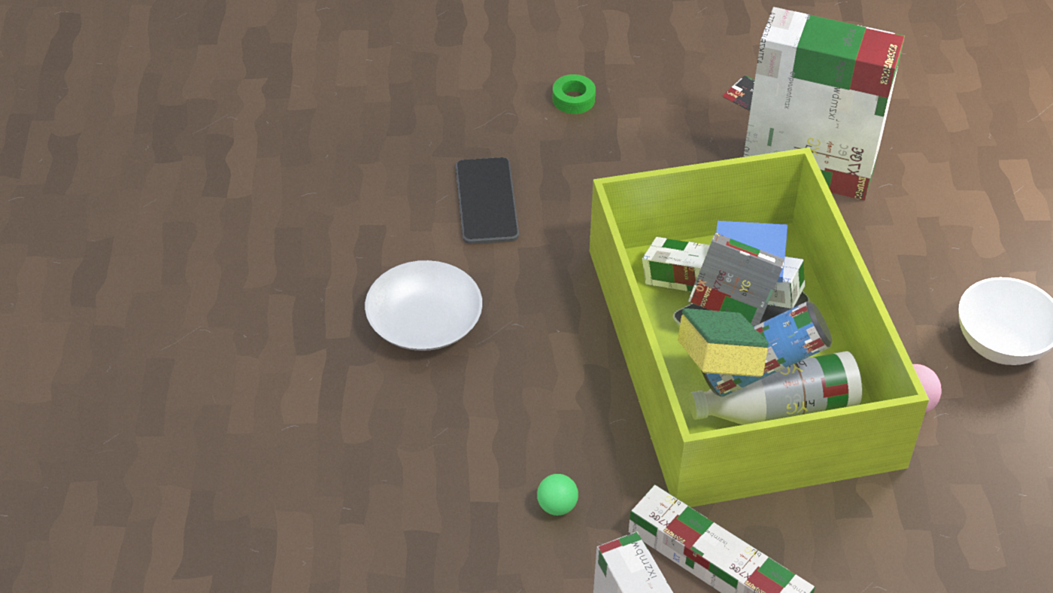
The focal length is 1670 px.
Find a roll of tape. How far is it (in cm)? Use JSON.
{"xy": [575, 86], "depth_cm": 218.2}
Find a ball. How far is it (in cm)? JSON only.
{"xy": [557, 494], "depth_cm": 172.1}
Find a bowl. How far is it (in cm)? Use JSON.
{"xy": [1007, 320], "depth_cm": 192.7}
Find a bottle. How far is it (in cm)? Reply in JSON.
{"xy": [787, 392], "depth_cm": 178.9}
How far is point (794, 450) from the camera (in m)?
1.720
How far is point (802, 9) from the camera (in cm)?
230.5
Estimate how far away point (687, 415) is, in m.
1.835
